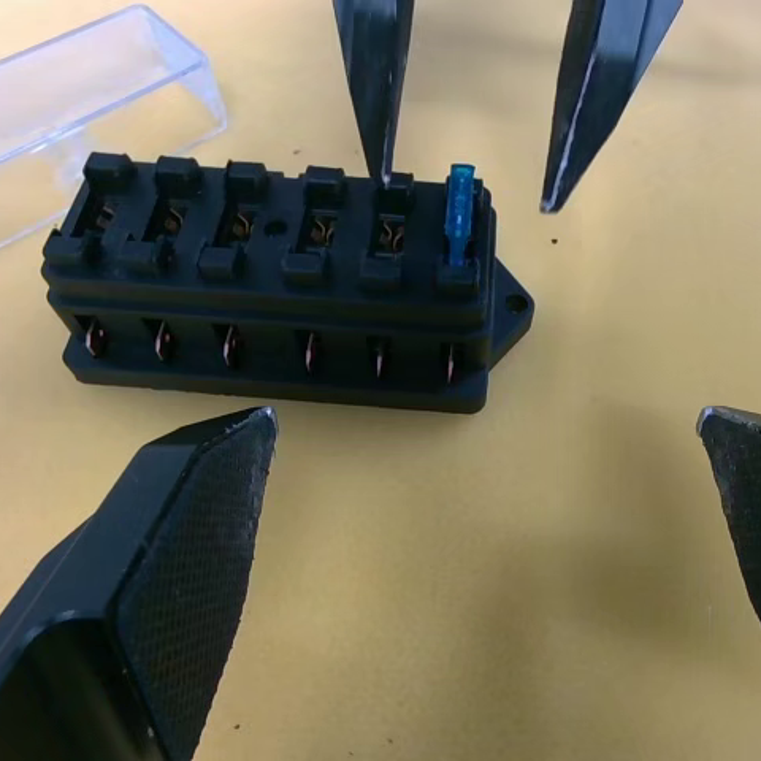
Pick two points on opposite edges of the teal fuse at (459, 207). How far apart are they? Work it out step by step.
Actual size ≈ 1.9 cm
Opposite edges: (455, 265), (462, 166)
Size in pixels = √((462 − 455)² + (265 − 166)²) = 99 px
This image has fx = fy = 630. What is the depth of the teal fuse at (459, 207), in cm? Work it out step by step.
Depth = focal length × actual size / size in pixels = 630 × 1.9 / 99 = 12.1 cm
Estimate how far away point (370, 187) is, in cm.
12.7
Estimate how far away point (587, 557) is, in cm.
11.6
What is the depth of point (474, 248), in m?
0.12
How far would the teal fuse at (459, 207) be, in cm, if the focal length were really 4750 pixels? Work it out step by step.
Depth = focal length × actual size / size in pixels = 4750 × 1.9 / 99 = 91.2 cm
